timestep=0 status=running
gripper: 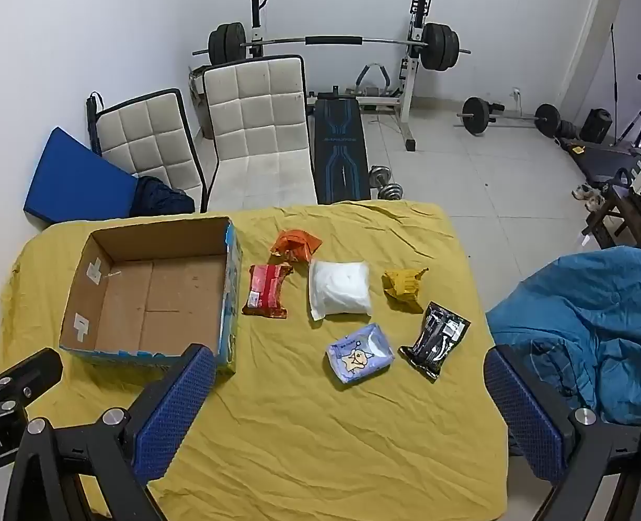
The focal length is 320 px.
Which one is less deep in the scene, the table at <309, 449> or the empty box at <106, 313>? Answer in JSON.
{"answer": "table"}

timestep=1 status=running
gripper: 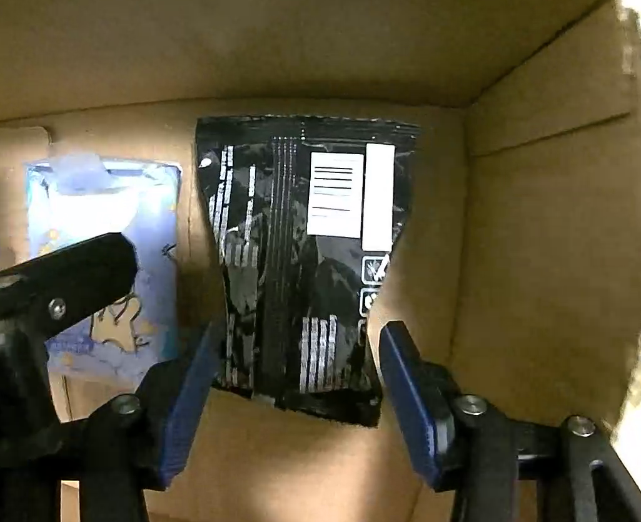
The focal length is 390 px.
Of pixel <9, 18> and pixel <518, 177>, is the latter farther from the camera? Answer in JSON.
{"answer": true}

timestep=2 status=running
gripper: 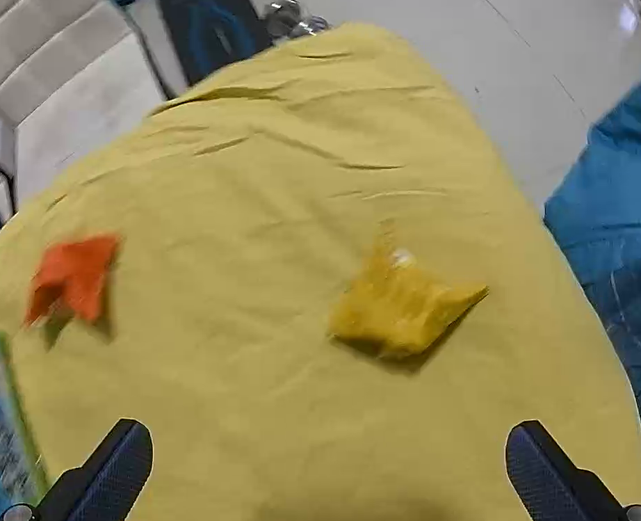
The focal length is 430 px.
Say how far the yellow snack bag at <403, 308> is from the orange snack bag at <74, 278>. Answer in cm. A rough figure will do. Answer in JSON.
{"answer_cm": 25}

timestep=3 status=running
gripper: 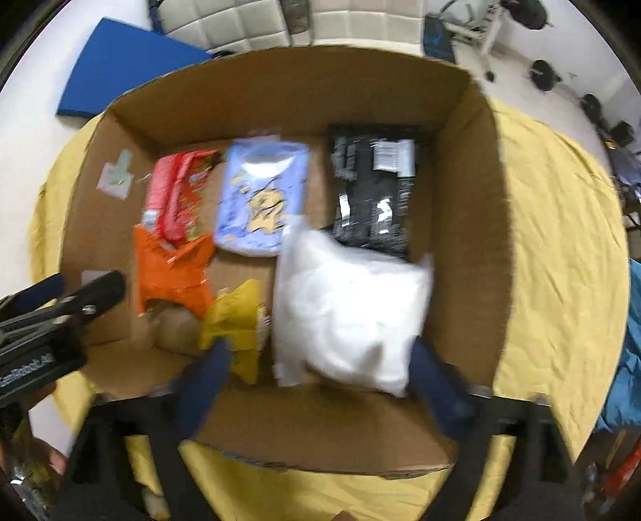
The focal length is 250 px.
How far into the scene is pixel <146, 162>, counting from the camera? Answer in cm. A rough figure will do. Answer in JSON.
{"answer_cm": 22}

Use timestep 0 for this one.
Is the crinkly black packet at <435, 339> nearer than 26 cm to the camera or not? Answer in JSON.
{"answer": false}

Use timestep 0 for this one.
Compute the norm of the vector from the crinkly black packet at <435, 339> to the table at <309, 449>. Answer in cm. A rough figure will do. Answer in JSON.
{"answer_cm": 28}

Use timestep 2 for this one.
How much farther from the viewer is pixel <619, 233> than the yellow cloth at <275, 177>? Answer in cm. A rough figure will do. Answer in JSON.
{"answer_cm": 16}

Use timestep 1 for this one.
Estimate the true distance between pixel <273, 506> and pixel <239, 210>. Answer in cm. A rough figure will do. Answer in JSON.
{"answer_cm": 15}

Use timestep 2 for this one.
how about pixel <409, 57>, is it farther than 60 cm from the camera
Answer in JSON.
{"answer": false}

